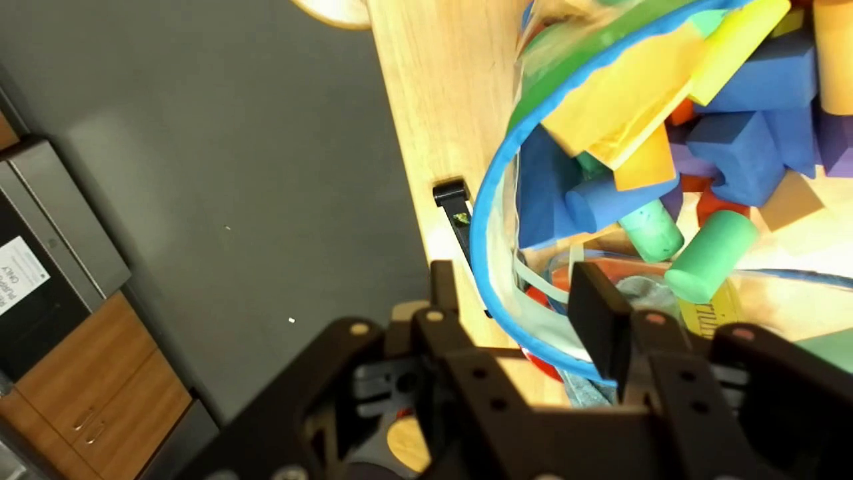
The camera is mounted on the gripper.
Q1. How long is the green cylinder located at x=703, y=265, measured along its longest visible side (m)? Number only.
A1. 0.082

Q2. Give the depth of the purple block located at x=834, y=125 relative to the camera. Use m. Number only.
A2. 0.353

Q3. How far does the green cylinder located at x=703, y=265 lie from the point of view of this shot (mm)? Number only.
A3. 388

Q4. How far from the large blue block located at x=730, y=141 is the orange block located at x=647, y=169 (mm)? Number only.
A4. 62

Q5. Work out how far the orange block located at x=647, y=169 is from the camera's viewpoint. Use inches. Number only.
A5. 14.2

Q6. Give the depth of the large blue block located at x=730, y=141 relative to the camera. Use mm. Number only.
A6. 357

